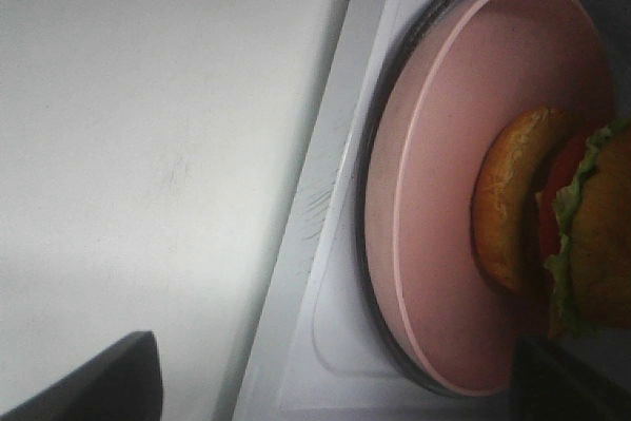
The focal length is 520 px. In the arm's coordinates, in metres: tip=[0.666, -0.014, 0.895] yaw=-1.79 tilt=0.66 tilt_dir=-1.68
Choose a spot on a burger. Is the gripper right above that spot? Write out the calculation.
Burger: at (572, 210)
Going straight down, the gripper lands at: (128, 225)
Error right in the image ≈ 0.169 m
Error up in the image ≈ 0.004 m
Image right, in the arm's axes = (cos(yaw), sin(yaw)) = (cos(-1.79), sin(-1.79)) = (-0.217, -0.976)
Image up, in the arm's axes = (-sin(yaw), cos(yaw)) = (0.976, -0.217)
Move = error right × image right + error up × image up = 0.169 × (-0.217, -0.976) + 0.004 × (0.976, -0.217) = (-0.033, -0.166) m
Goal = tip + move = (0.666, -0.014) + (-0.033, -0.166) = (0.633, -0.180) m
Length of the move = √((-0.033)² + (-0.166)²) = 0.169 m
Lined up (within 0.02 m)? 0.169 ≥ 0.02, so no
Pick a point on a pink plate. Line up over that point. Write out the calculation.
Pink plate: at (497, 58)
Going straight down, the gripper lands at: (128, 225)
Error right in the image ≈ 0.174 m
Error up in the image ≈ 0.071 m
Image right, in the arm's axes = (cos(yaw), sin(yaw)) = (cos(-1.79), sin(-1.79)) = (-0.217, -0.976)
Image up, in the arm's axes = (-sin(yaw), cos(yaw)) = (0.976, -0.217)
Move = error right × image right + error up × image up = 0.174 × (-0.217, -0.976) + 0.071 × (0.976, -0.217) = (0.032, -0.185) m
Goal = tip + move = (0.666, -0.014) + (0.032, -0.185) = (0.698, -0.199) m
Length of the move = √(0.032² + (-0.185)²) = 0.188 m
Lined up before the move (within 0.02 m)? 0.188 ≥ 0.02, so no
